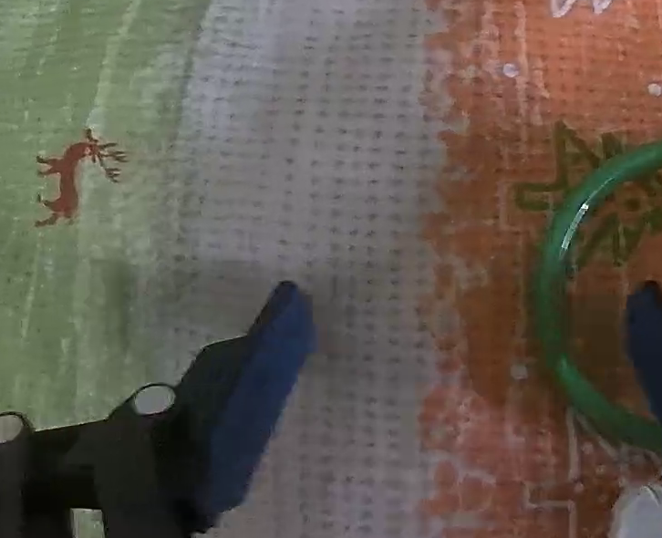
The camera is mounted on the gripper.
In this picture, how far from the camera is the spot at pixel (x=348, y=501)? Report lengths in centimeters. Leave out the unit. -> 12.0
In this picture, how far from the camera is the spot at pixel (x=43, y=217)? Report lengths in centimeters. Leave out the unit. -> 14.7
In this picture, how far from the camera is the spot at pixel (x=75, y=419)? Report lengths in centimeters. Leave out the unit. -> 13.7
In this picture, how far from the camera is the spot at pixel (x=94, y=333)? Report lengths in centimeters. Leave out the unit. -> 13.9
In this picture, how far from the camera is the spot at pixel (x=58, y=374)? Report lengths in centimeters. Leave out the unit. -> 13.9
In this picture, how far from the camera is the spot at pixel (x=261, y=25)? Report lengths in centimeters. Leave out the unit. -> 14.2
